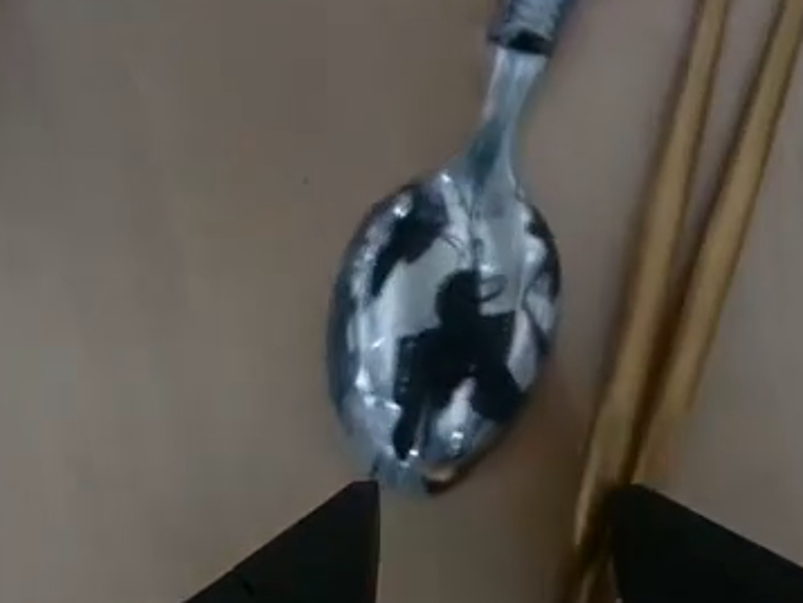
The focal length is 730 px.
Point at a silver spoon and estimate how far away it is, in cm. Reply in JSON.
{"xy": [448, 282], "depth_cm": 11.1}
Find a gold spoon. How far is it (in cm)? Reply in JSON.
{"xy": [628, 462], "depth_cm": 11.4}
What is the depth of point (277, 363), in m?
0.12
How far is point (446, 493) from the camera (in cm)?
11.8
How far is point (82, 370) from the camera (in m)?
0.12
